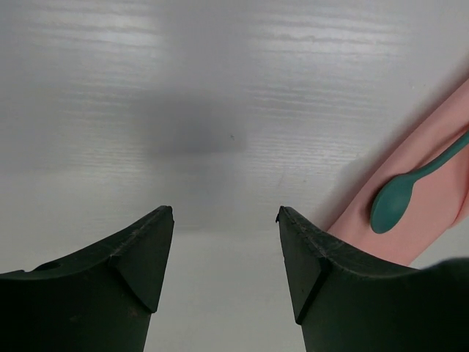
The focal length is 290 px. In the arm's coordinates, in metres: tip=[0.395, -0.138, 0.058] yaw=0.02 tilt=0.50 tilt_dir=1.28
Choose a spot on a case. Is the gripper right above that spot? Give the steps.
Case: pixel (431, 206)
Spot straight below the gripper: (216, 178)
Gap right in the picture: about 0.164 m
Gap up in the picture: about -0.033 m
Picture right, in the arm's axes = (cos(yaw), sin(yaw)) = (cos(0.02), sin(0.02)) = (1.000, 0.020)
Picture up, in the arm's axes = (-sin(yaw), cos(yaw)) = (-0.020, 1.000)
Move = gap right * picture right + gap up * picture up = 0.164 * (1.000, 0.020) + (-0.033) * (-0.020, 1.000) = (0.165, -0.030) m
New position = tip + move = (0.395, -0.138) + (0.165, -0.030) = (0.560, -0.168) m
Distance to move = sqrt(0.165^2 + (-0.030)^2) = 0.168 m
Lined up (within 0.02 m)? 0.168 >= 0.02, so no
